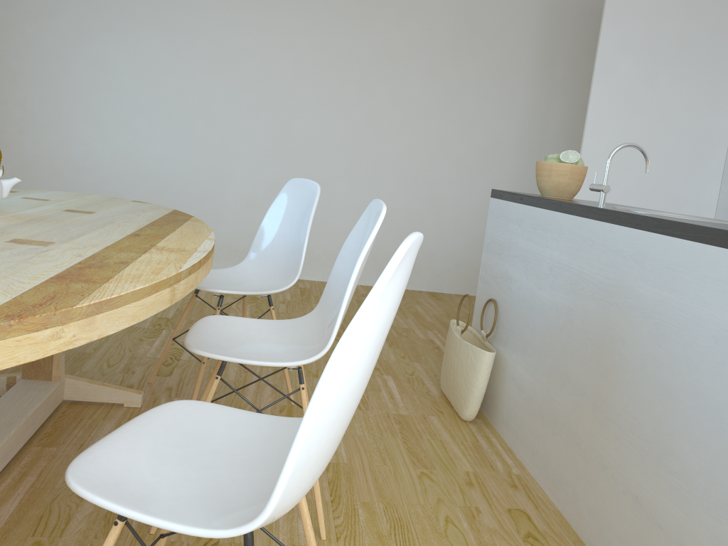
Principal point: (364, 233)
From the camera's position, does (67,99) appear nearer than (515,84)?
Yes

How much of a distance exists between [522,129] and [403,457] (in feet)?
11.8

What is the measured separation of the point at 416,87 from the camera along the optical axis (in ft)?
16.5

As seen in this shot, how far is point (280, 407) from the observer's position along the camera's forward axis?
249 centimetres

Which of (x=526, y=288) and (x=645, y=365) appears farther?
(x=526, y=288)

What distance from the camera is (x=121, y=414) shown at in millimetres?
2261

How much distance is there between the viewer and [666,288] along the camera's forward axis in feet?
5.10

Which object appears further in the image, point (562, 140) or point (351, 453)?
point (562, 140)

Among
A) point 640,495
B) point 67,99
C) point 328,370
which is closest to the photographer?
point 328,370

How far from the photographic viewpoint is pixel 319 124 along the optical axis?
4.95 metres

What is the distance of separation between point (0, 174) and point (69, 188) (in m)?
3.24

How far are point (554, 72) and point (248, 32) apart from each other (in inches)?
97.5

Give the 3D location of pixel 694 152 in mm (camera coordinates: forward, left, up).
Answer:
(3943, -2074, 506)

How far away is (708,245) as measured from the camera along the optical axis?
142cm

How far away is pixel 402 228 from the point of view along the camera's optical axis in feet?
16.9

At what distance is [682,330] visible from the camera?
4.86 feet

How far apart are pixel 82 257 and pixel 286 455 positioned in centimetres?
61

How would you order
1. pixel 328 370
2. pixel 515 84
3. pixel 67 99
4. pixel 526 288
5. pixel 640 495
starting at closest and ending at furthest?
pixel 328 370 → pixel 640 495 → pixel 526 288 → pixel 67 99 → pixel 515 84

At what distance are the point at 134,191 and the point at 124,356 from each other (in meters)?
2.28

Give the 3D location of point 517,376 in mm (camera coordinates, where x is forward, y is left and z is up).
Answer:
(2383, -583, -542)

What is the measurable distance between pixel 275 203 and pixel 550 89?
3.27m

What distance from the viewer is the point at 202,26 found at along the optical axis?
4749 mm

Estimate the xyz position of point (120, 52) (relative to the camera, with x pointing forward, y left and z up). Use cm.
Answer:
(469, 182, 135)
